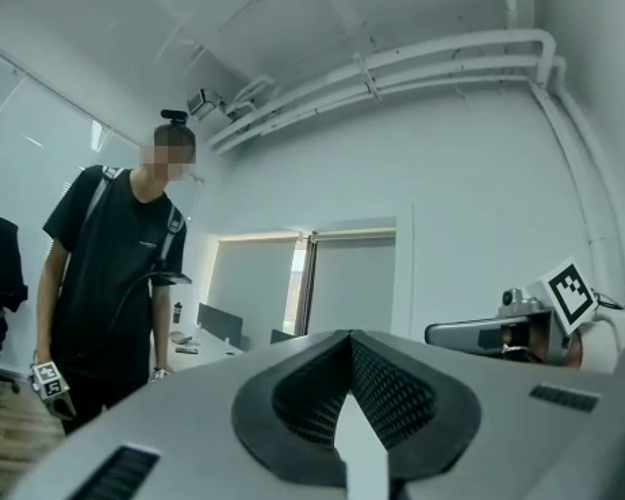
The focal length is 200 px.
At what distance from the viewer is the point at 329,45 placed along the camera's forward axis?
1442 millimetres

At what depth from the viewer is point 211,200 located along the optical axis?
2371 millimetres

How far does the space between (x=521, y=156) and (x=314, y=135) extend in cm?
170.2

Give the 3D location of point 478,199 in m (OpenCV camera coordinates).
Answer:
(0.904, -0.273, 0.877)

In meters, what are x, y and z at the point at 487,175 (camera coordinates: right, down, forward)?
(0.995, -0.428, 0.864)

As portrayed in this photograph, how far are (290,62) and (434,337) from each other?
8.669ft

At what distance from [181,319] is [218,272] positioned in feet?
2.111

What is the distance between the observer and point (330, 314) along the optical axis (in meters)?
1.446

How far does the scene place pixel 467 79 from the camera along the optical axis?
0.894 m

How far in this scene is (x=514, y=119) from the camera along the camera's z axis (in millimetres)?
786

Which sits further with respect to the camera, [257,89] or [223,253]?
[223,253]

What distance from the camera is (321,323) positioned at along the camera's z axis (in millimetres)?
1475

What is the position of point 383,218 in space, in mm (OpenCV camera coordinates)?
(433, -195, 1187)

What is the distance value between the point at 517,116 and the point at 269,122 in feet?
6.753

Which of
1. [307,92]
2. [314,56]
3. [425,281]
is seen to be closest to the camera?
[425,281]

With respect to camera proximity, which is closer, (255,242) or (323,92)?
(323,92)

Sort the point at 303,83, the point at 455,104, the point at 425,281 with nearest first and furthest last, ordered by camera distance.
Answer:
the point at 425,281 → the point at 455,104 → the point at 303,83

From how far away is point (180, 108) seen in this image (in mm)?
1883

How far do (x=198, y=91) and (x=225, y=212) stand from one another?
56.67 inches

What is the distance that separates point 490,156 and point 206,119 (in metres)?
2.830

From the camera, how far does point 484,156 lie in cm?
88.7

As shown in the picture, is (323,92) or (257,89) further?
(257,89)

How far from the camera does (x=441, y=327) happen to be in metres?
0.184
